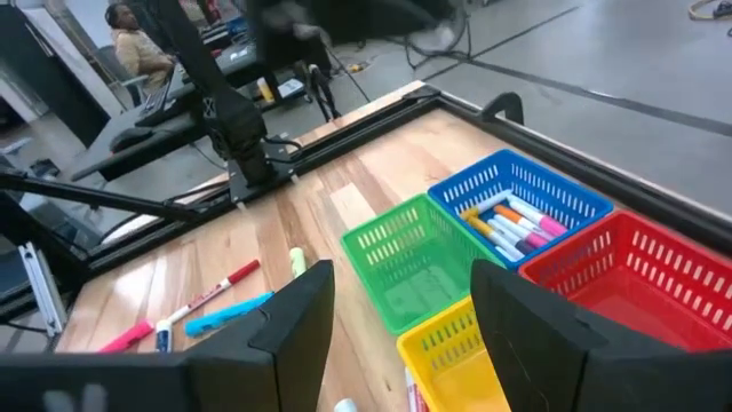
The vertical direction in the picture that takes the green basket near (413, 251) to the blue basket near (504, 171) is up.
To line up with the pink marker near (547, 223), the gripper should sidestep right.
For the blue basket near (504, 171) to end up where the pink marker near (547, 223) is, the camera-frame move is 19 millimeters right, 61 millimeters down and 66 millimeters back.
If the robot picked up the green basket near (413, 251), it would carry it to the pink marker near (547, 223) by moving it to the right in the frame.
